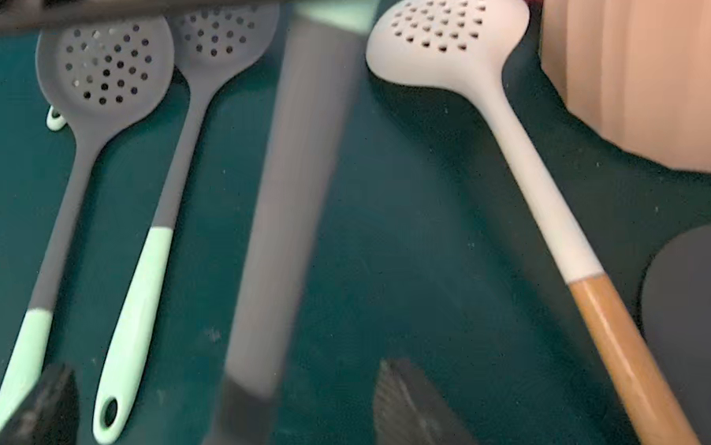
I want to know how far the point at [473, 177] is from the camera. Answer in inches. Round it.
14 inches.

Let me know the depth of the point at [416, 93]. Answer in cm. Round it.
39 centimetres.

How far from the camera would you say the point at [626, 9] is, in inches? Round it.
12 inches.

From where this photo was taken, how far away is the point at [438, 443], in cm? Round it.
9 centimetres.

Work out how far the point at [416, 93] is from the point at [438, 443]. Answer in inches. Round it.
13 inches.

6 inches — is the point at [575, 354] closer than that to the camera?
Nope.

